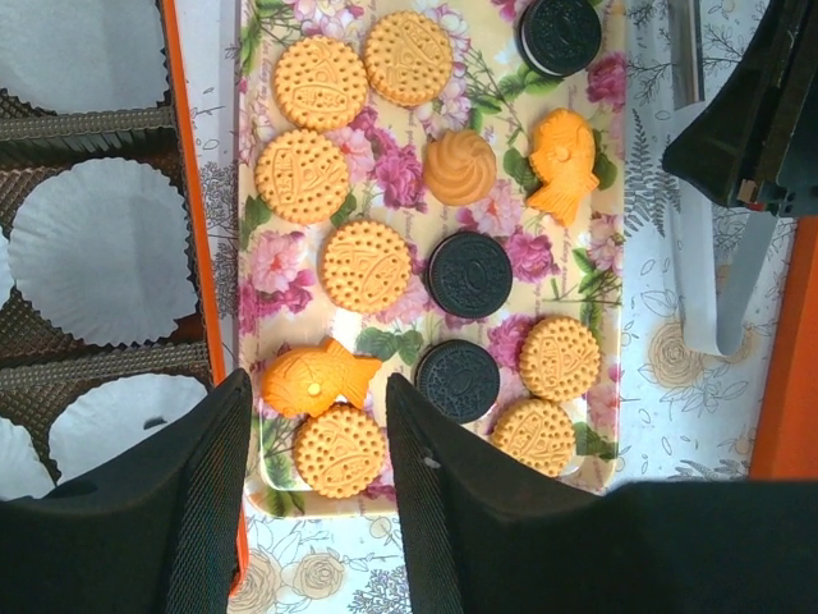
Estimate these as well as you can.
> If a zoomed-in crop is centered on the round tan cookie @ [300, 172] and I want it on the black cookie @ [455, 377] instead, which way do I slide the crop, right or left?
Right
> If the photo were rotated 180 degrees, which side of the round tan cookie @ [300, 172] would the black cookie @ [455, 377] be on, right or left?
Left
